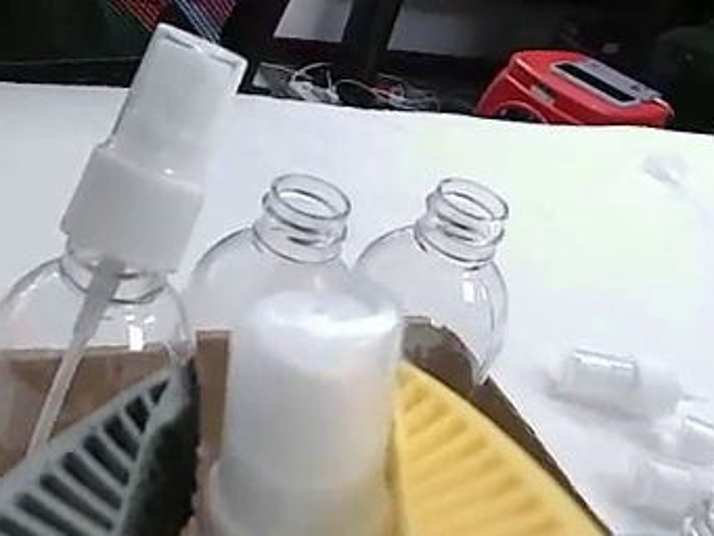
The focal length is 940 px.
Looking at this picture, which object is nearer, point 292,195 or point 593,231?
point 292,195

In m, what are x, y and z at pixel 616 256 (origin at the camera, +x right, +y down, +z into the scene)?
(0.130, -0.006, 0.490)

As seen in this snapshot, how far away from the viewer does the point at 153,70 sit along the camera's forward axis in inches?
6.73

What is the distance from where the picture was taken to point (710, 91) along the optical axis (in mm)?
1827

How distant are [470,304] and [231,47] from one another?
0.523 meters

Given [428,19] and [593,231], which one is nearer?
[593,231]

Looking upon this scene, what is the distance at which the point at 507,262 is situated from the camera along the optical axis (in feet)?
1.486

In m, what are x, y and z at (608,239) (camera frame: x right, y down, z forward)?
(0.129, -0.015, 0.503)

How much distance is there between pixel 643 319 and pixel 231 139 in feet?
0.699

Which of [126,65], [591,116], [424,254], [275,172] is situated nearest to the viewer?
[424,254]

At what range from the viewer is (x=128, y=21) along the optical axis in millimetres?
660

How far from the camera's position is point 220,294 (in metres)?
0.216

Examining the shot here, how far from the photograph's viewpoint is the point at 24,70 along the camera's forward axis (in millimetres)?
654

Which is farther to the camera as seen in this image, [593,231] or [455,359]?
[593,231]

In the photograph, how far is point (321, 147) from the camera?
0.493 metres

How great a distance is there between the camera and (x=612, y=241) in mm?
502

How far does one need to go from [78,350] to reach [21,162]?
0.242 meters

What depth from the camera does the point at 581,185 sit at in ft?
1.802

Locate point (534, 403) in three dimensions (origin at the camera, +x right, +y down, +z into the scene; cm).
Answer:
(6.7, 5.1, 37.3)

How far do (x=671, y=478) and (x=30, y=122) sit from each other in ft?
1.001

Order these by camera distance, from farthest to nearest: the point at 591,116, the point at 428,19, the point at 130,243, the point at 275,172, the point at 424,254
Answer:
the point at 428,19 → the point at 591,116 → the point at 275,172 → the point at 424,254 → the point at 130,243

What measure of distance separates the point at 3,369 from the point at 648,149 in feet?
1.691
